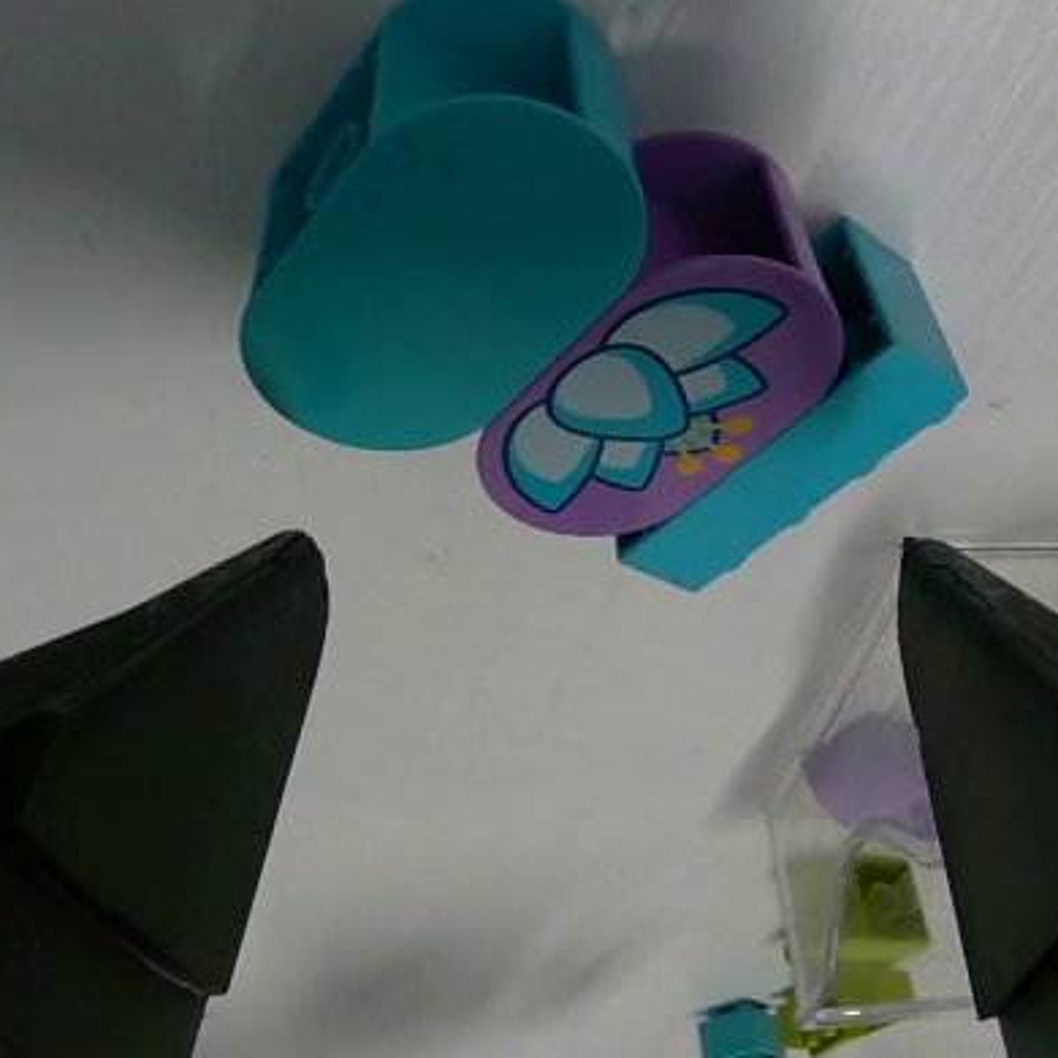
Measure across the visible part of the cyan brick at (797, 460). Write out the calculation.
True span ≈ 6.2 cm
Opposite edges: (726, 573), (916, 276)
Span in the image = √((916 - 726)² + (573 - 276)²) = 353 px
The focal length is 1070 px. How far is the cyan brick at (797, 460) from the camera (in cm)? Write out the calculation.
Depth = focal length × true span / span in the image = 1070 × 6.2 / 353 = 18.8 cm
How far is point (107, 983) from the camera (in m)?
0.091
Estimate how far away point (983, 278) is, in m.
0.193
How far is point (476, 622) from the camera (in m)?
0.254
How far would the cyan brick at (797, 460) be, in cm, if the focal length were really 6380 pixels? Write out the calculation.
Depth = focal length × true span / span in the image = 6380 × 6.2 / 353 = 112.1 cm
